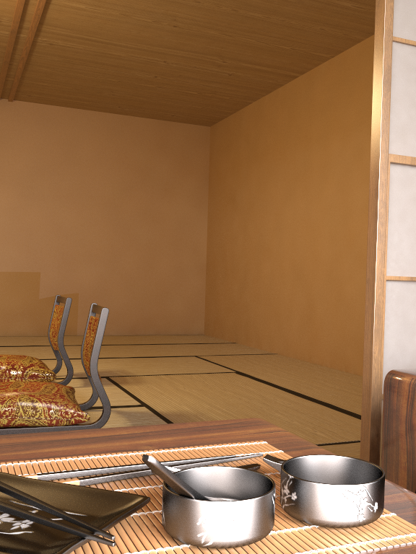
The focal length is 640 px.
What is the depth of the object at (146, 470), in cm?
62.1
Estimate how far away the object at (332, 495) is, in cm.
52.2
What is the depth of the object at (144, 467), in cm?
62.3
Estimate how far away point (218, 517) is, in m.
0.459
